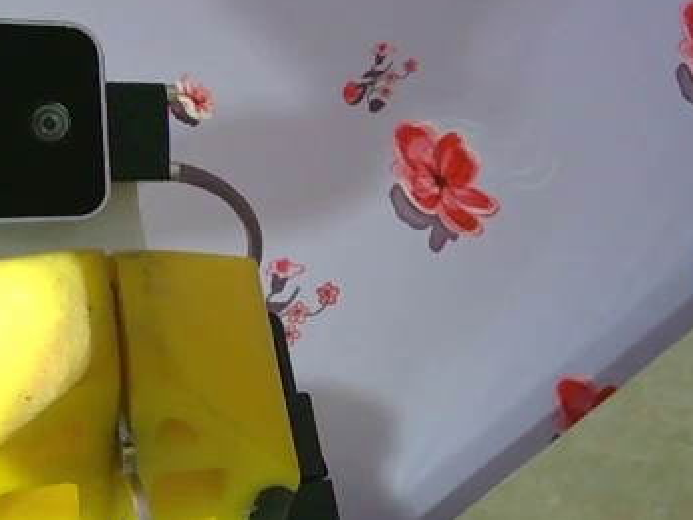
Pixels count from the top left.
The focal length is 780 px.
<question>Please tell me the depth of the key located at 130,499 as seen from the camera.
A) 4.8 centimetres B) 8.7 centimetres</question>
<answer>B</answer>
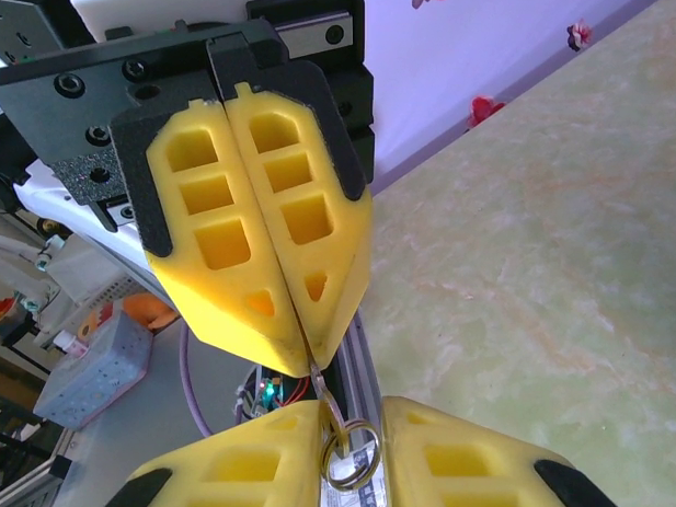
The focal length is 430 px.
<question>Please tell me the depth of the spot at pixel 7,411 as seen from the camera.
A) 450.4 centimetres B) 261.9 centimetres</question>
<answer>B</answer>
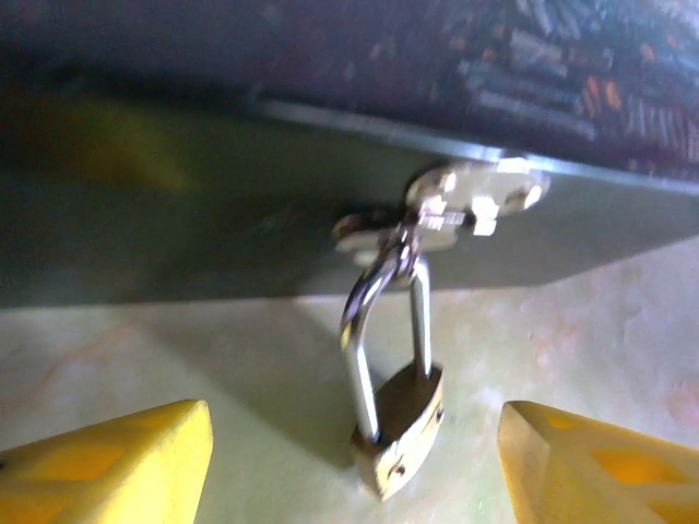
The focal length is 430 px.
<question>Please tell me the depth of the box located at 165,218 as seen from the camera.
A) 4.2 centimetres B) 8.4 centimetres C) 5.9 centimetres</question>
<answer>C</answer>
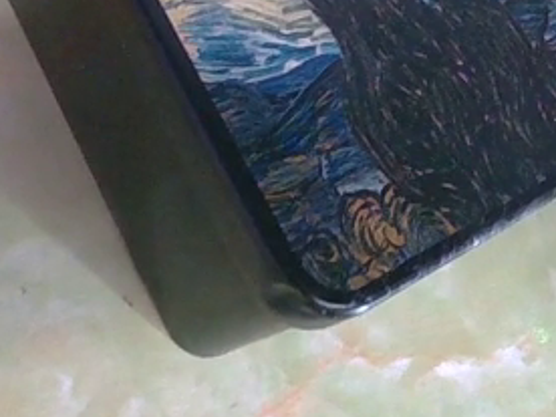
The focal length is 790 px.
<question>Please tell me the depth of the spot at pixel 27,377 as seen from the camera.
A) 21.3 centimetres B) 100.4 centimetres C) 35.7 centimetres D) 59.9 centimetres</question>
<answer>A</answer>
